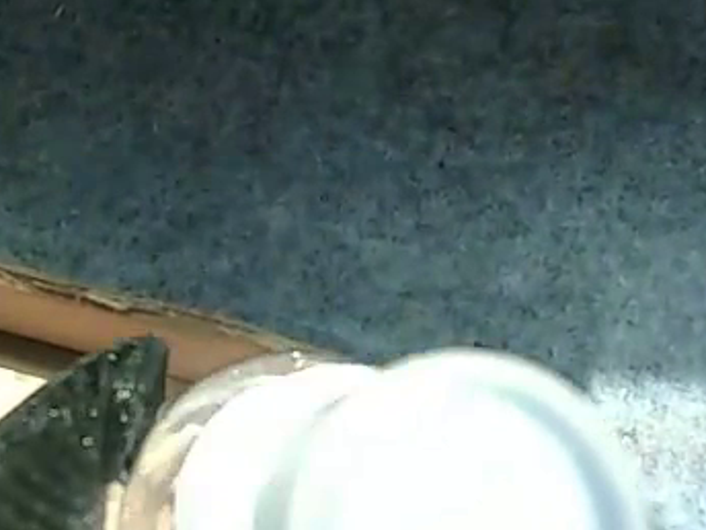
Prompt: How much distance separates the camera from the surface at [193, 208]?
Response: Estimated at 20.6 cm.

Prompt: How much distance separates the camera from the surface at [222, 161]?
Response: Estimated at 20.9 cm.

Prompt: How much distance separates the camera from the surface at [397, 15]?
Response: Estimated at 22.2 cm.

